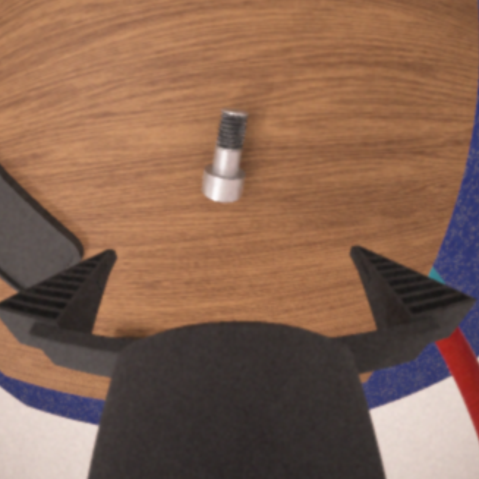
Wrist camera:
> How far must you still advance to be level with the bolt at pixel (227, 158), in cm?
about 8.4 cm
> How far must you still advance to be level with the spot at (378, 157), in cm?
about 11.4 cm
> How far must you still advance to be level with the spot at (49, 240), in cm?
about 9.9 cm
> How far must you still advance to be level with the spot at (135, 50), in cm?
about 10.6 cm
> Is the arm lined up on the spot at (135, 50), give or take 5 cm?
no
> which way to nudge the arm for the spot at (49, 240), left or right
left
